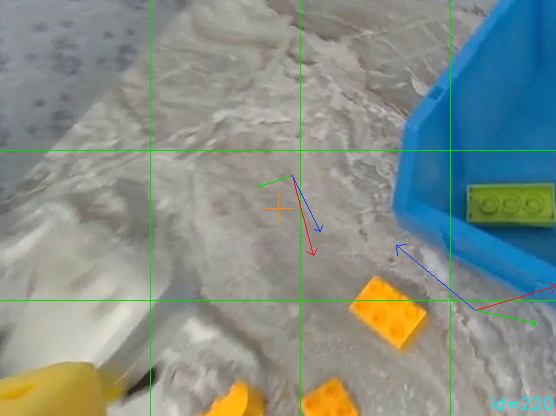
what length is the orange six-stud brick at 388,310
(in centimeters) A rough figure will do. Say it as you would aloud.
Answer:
five centimetres
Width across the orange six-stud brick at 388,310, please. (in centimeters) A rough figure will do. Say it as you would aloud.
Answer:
three centimetres
